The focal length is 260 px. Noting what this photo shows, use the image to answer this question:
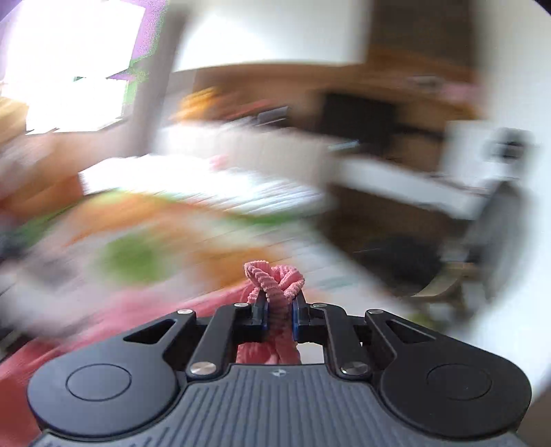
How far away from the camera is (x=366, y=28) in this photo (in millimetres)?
1232

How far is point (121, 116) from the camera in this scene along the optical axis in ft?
6.876

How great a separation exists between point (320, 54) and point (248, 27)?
2.192 ft

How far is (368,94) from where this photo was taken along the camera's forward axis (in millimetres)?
1565

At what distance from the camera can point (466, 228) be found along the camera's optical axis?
96.0 centimetres

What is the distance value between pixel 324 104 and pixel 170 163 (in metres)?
1.186

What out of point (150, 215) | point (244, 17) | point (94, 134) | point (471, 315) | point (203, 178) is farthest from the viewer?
point (94, 134)

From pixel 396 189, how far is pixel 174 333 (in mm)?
1478

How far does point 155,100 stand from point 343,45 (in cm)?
203.9

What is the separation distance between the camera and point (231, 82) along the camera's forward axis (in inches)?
82.63

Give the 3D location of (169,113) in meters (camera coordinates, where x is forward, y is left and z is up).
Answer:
(2.421, 1.200, 1.334)

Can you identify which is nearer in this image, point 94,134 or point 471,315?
point 471,315

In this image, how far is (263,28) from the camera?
141.8 cm

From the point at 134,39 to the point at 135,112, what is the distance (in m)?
0.864

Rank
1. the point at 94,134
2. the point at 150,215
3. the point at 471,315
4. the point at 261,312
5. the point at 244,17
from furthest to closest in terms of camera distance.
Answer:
the point at 94,134 > the point at 244,17 > the point at 471,315 > the point at 150,215 > the point at 261,312

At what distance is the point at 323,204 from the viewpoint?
4.251 ft

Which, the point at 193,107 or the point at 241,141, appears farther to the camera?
the point at 193,107

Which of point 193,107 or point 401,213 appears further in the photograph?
point 193,107

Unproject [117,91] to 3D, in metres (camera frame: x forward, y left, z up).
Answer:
(1.954, 1.651, 1.465)

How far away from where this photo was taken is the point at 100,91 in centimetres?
180.4

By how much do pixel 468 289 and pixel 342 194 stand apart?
1.076 metres

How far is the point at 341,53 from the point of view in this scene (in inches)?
49.26

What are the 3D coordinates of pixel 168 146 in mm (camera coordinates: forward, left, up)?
(1946, 925, 743)
